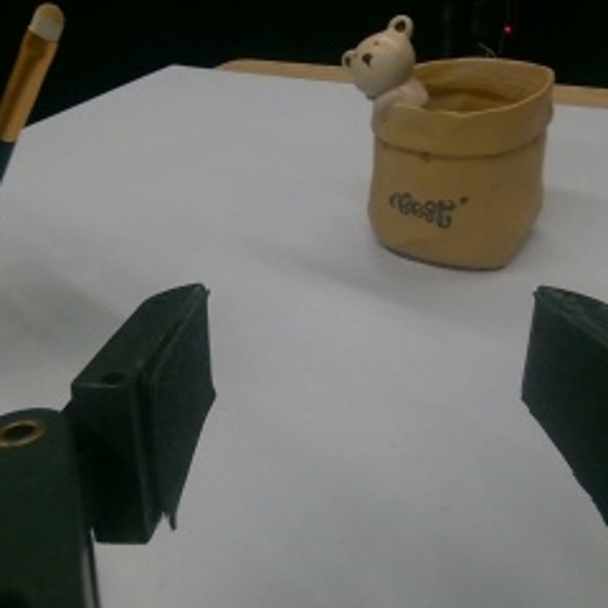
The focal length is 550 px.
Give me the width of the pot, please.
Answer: Approximately 7.3 centimetres.
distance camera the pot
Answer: Approximately 22.5 centimetres.
